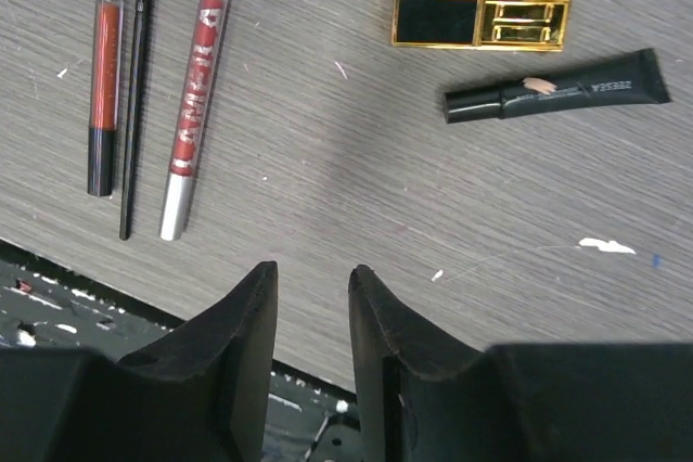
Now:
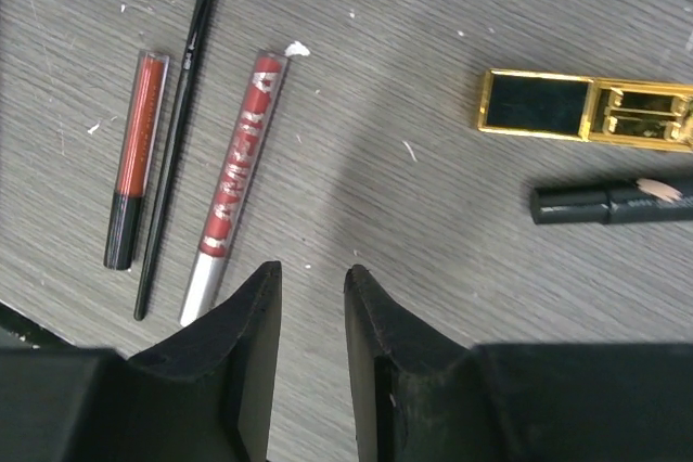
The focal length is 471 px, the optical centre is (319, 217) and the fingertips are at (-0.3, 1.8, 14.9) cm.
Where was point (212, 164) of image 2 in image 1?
[173, 96]
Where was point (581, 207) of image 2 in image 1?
[481, 105]
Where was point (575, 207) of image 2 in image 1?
[475, 106]
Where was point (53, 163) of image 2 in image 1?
[29, 107]
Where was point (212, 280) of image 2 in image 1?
[183, 197]
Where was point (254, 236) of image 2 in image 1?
[216, 157]
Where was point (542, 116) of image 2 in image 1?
[442, 30]
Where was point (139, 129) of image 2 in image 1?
[104, 69]
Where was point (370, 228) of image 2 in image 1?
[314, 140]
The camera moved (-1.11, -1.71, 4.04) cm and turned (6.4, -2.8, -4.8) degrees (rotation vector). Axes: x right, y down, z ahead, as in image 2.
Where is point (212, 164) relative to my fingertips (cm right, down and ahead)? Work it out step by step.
In image 1: (173, 96)
Lens distortion: small
Corrected for the turn = (173, 96) rotated by (-6.4, 2.8, 4.8) degrees = (209, 142)
Shift in y = 142 - 164 = -22 px
Pixels from centre = 142 - 217 = -75 px
Depth = (focal length * move down - pixels from centre * move ahead) / shift = (471 * (-1.71) - (-75) * 4.04) / (-22) = (-805.41 - (-303)) / (-22) = -502.41 / (-22) = 22.8 cm
Right of the camera = (x - centre x) * depth / focal length = (212 - 319) * 22.8 / 471 = -5.2 cm
Down from the camera = (y - centre y) * depth / focal length = (164 - 217) * 22.8 / 471 = -2.6 cm
Offset = (right, down, depth) - fingertips = (-5.2, -2.6, 22.8) - (-0.3, 1.8, 14.9) = (-4.9, -4.4, 7.9) cm
If I closed now, would that point be between the fingertips? no
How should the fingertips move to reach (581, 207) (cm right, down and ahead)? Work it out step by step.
In image 1: (481, 105)
Lens distortion: small
Corrected for the turn = (481, 105) rotated by (-6.4, 2.8, 4.8) degrees = (511, 173)
Shift in x = 511 - 581 = -70 px
Pixels from centre = 511 - 319 = 192 px
Depth = (focal length * move right - pixels from centre * move ahead) / shift = (471 * (-1.11) - 192 * 4.04) / (-70) = (-522.81 - 775.68) / (-70) = -1298.49 / (-70) = 18.5 cm
Right of the camera ~ 10.4 cm
Down from the camera ~ -0.4 cm
Offset = (right, down, depth) - fingertips = (10.4, -0.4, 18.5) - (-0.3, 1.8, 14.9) = (10.7, -2.2, 3.6) cm
If I closed now, would that point be between the fingertips? no
